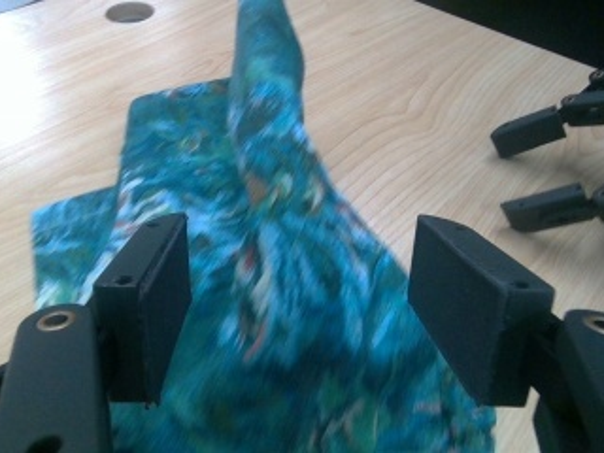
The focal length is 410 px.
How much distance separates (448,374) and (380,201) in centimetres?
12.5

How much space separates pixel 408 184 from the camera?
28.0 centimetres

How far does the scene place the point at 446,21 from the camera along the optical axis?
17.18 inches

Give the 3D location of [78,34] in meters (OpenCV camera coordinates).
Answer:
(-0.215, -0.184, 0.372)

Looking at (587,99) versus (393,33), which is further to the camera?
(393,33)

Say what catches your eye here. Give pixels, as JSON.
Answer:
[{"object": "cloth", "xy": [270, 161]}]

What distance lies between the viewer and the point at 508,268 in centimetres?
7.8

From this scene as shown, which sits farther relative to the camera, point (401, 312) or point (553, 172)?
point (553, 172)

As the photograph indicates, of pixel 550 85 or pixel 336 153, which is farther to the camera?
pixel 550 85

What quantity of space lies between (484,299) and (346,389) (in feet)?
0.23

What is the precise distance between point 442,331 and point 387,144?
231 mm

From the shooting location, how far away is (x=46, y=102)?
0.30 metres

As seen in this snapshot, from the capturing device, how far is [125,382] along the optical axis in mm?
69

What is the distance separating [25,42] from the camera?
0.36 m

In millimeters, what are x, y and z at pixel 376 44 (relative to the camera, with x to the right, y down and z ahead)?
(70, -174, 397)

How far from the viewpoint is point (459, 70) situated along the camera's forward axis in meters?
0.38

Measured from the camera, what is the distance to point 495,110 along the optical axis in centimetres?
34.4

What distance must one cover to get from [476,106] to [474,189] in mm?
100
